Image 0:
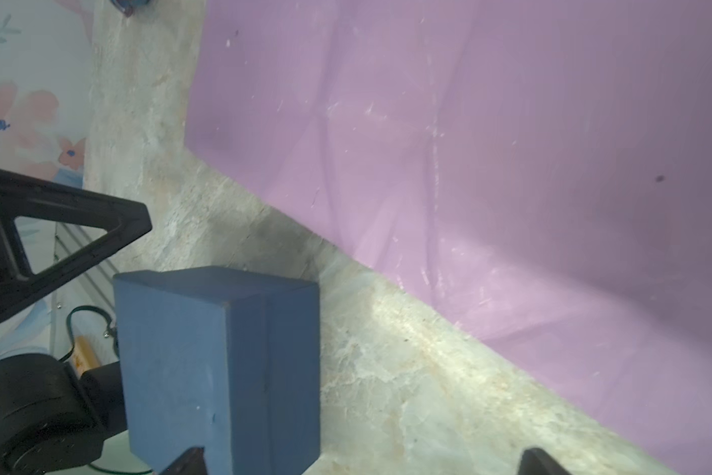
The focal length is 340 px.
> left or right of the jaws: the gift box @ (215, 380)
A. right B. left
B. left
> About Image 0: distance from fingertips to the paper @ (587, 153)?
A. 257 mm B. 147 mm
B. 147 mm
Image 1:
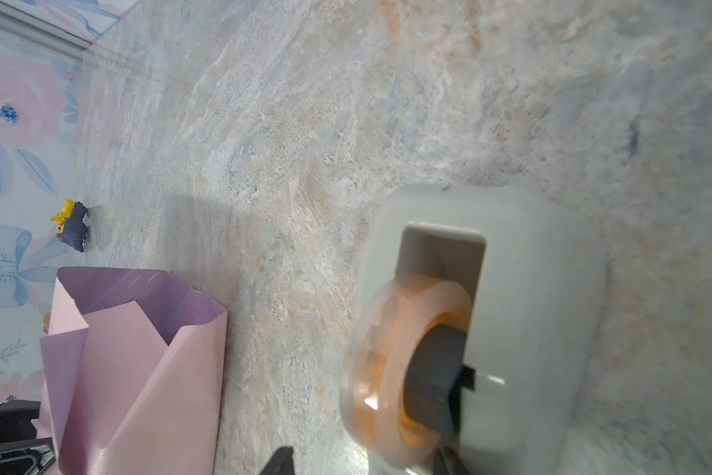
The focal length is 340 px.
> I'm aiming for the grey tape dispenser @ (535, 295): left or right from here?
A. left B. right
B. right
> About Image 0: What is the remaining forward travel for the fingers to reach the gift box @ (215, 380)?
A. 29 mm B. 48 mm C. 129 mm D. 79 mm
D. 79 mm
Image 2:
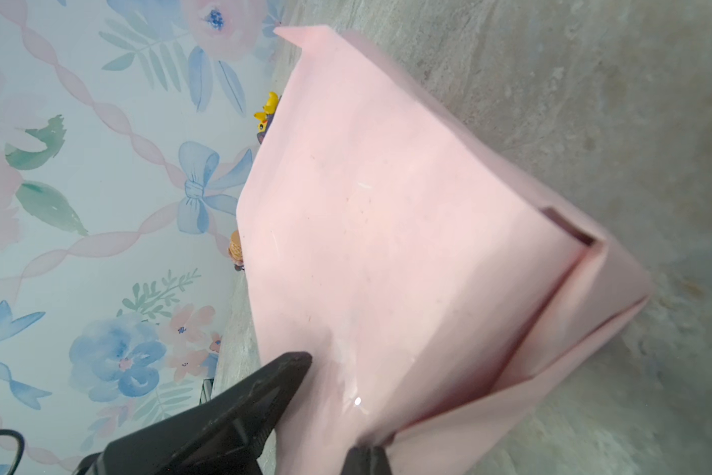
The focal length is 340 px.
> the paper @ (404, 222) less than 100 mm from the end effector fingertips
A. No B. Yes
B. Yes
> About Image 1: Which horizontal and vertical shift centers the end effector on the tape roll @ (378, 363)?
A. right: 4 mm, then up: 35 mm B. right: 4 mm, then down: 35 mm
A. right: 4 mm, then up: 35 mm
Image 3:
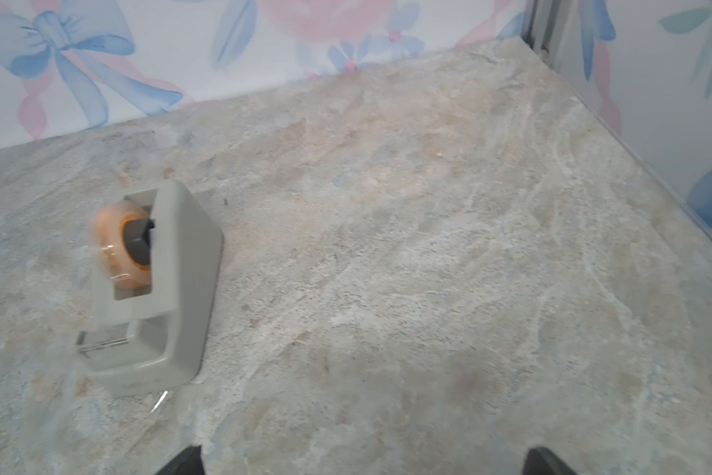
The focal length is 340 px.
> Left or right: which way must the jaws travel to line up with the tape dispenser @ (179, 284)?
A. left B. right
A. left
